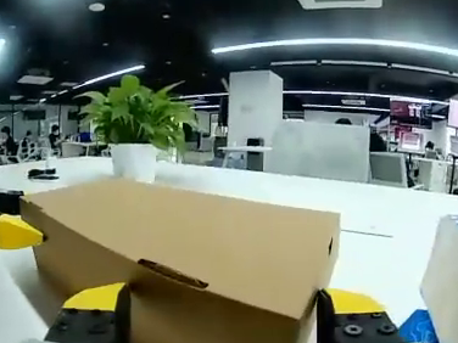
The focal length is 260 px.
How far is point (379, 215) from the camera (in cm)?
49.7
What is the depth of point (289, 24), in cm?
304.5
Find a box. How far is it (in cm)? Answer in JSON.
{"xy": [195, 257], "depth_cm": 11.8}
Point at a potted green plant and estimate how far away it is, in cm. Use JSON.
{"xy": [132, 129], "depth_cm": 70.9}
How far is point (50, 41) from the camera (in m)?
3.252
